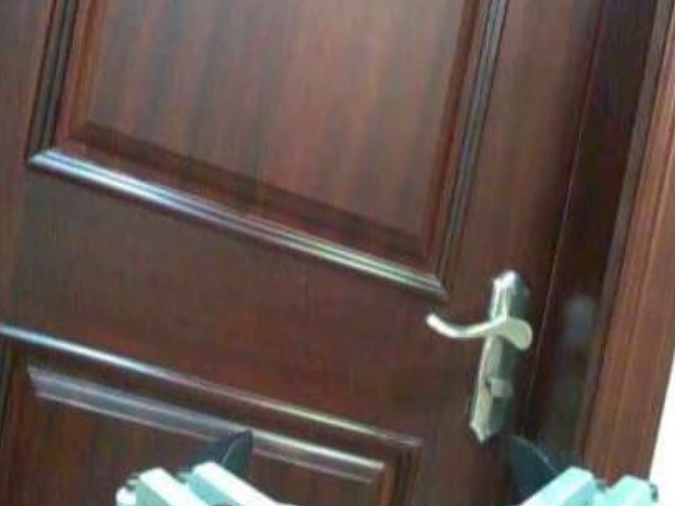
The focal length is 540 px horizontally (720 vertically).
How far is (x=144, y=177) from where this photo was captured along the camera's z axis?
0.55m

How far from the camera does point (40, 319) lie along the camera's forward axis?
53.8 centimetres

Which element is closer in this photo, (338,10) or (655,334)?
(655,334)

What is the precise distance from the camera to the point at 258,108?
1.853ft

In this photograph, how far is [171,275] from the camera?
0.55 m

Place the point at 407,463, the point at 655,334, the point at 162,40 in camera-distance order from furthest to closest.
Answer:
the point at 407,463 > the point at 162,40 > the point at 655,334

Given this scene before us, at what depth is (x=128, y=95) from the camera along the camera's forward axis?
1.793 ft

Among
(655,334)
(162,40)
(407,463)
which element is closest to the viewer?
(655,334)

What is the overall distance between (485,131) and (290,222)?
0.23m

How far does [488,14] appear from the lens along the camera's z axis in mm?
596

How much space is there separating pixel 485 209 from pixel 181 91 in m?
0.34

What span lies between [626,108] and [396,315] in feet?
0.94

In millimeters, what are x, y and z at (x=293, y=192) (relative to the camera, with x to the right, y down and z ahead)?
(-45, -47, 571)

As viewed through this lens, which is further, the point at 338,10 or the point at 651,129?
the point at 338,10

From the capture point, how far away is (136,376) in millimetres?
552

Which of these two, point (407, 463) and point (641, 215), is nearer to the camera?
point (641, 215)

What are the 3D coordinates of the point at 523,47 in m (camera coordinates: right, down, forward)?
(0.210, -0.174, 0.602)

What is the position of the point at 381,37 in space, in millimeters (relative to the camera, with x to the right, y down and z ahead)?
(48, -174, 581)

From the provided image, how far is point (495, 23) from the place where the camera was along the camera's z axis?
1.960ft

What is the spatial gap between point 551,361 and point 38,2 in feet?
1.93

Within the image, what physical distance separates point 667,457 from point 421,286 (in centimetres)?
28.5

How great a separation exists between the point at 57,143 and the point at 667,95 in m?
0.59

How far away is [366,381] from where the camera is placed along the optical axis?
585 millimetres
